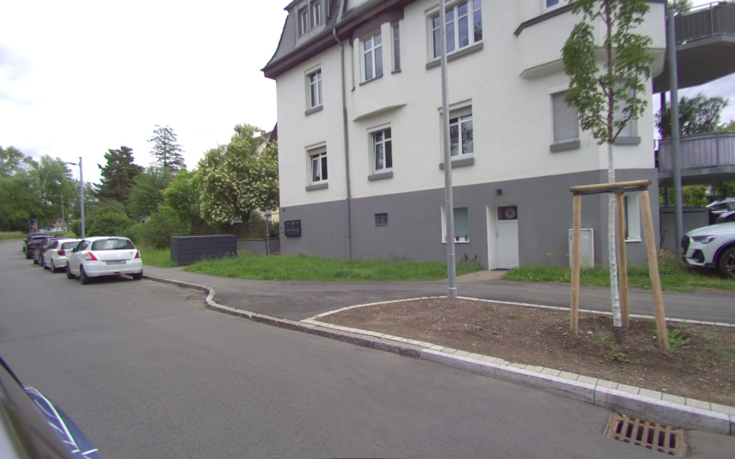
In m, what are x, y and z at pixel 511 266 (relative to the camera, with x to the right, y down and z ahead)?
(4.38, 1.10, 11.18)

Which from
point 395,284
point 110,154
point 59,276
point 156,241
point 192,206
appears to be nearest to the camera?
point 395,284

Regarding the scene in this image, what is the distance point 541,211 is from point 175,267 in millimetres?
13742

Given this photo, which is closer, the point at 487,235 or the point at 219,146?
the point at 487,235

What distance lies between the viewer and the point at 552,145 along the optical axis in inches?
395

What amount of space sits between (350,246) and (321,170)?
3829 millimetres

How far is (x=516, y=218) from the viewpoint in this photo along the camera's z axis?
11.2 meters

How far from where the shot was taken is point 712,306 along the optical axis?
5.42m

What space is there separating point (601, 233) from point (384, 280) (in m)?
5.39

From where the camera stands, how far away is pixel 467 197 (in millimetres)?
11723

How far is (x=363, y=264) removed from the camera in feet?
43.1

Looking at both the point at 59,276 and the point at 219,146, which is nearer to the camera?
the point at 59,276

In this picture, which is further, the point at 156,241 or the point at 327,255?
the point at 156,241

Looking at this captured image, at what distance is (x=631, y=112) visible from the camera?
427 centimetres

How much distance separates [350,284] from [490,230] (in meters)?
4.86

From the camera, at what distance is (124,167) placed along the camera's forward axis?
7158 cm

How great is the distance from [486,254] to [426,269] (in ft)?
7.06

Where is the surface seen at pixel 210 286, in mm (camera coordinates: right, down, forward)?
(-3937, 1473, 9951)

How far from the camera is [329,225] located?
639 inches

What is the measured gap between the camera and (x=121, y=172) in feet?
226

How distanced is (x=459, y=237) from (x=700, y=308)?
23.0 feet

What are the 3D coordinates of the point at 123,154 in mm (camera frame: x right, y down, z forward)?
(-45121, -13637, 72360)

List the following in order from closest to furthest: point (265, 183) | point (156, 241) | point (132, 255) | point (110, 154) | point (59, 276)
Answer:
point (132, 255)
point (59, 276)
point (265, 183)
point (156, 241)
point (110, 154)
